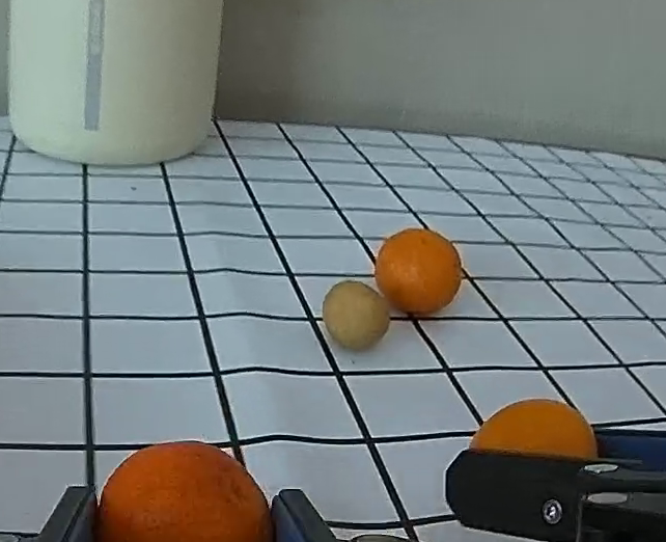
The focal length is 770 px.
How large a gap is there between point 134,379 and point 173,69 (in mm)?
235

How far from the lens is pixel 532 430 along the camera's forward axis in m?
0.186

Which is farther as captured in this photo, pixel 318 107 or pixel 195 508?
pixel 318 107

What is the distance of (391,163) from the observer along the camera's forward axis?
541mm

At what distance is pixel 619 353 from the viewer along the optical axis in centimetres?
35.3

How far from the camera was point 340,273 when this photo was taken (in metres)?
0.377

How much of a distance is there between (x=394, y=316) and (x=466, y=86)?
1.175 feet

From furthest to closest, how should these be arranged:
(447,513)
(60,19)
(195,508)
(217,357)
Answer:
(60,19), (217,357), (447,513), (195,508)

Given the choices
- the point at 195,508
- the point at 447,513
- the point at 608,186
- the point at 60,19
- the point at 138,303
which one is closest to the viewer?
the point at 195,508

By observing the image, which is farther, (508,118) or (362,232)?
(508,118)

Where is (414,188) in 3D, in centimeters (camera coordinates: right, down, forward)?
(5.4, -5.3, 50.2)

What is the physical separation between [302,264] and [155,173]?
128 mm

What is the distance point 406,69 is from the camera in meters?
0.623

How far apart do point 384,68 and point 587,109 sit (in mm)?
210

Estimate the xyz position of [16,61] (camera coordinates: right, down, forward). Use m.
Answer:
(-0.188, -0.131, 0.433)

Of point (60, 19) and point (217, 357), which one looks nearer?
point (217, 357)

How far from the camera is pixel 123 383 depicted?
26.7cm

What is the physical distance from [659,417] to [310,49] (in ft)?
1.309

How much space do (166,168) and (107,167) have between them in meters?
0.036

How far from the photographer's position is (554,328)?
0.364 m

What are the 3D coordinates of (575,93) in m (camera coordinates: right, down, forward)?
(0.227, -0.162, 0.680)

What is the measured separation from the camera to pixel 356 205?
0.458 meters

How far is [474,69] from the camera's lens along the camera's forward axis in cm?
64.2
